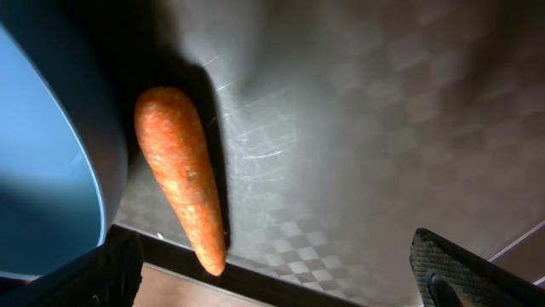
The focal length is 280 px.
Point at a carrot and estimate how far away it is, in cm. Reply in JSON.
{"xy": [167, 123], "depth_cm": 11.4}
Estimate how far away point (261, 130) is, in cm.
13.6
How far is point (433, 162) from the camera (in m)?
0.13
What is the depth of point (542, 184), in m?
0.12
